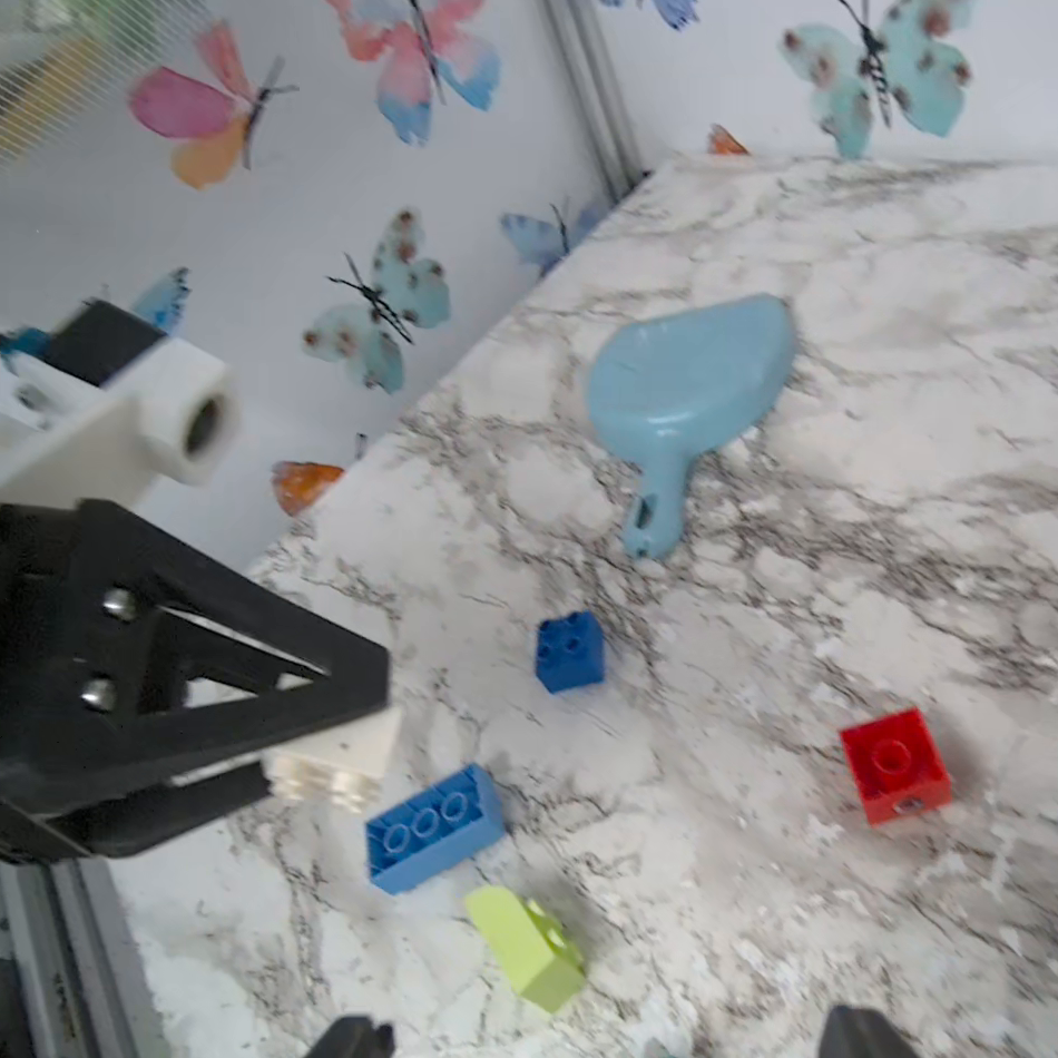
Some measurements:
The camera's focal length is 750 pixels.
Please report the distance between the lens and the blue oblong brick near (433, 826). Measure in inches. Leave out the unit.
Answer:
13.9
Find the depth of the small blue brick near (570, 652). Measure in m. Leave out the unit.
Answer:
0.381
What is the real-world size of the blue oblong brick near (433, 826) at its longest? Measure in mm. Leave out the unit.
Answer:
72
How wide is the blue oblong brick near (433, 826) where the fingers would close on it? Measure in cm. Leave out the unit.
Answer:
4.0
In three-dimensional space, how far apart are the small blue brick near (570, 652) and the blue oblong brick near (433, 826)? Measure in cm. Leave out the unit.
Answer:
10.4
